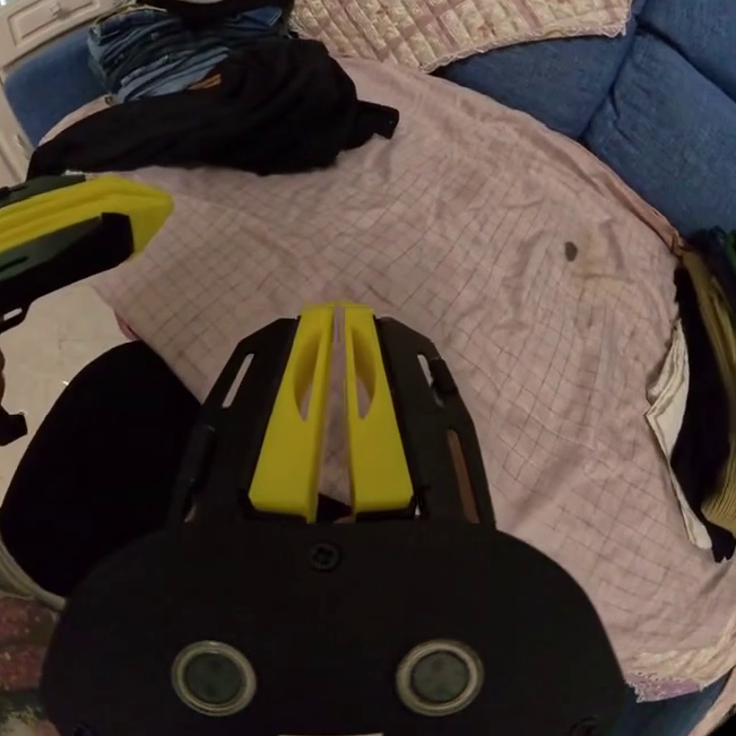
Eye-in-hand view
- nearer item, the surface at (161,164) vs the surface at (263,63): the surface at (263,63)
- deeper object, the surface at (533,421) vs the surface at (306,131): the surface at (306,131)
- the surface at (451,146) camera distance: 51.0 cm
- the surface at (185,147) depth: 38.8 cm
- depth of the surface at (622,383): 37.6 cm
- distance from the surface at (306,131) to the surface at (263,63): 15.8 cm
